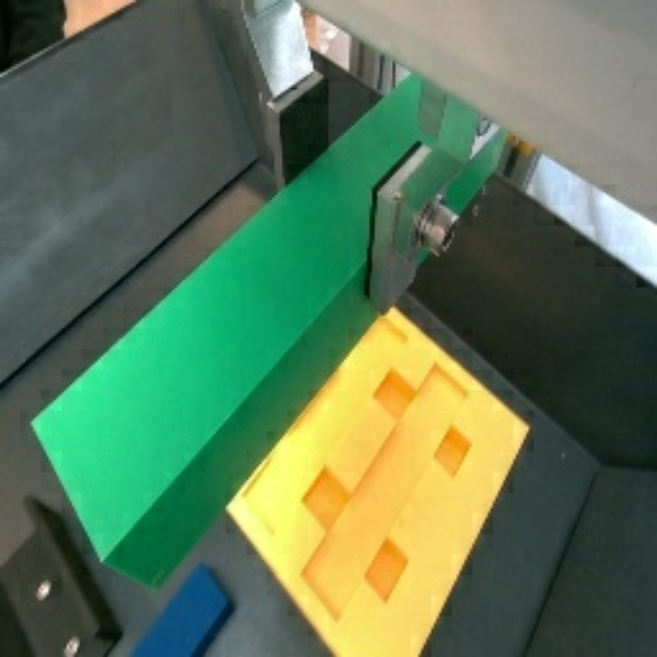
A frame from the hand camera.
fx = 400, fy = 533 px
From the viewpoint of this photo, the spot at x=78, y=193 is 0.49 m away.
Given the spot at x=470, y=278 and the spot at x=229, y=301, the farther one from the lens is the spot at x=470, y=278.
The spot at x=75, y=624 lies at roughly 0.35 m from the camera.
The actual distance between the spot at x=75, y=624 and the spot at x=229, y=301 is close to 0.36 m.
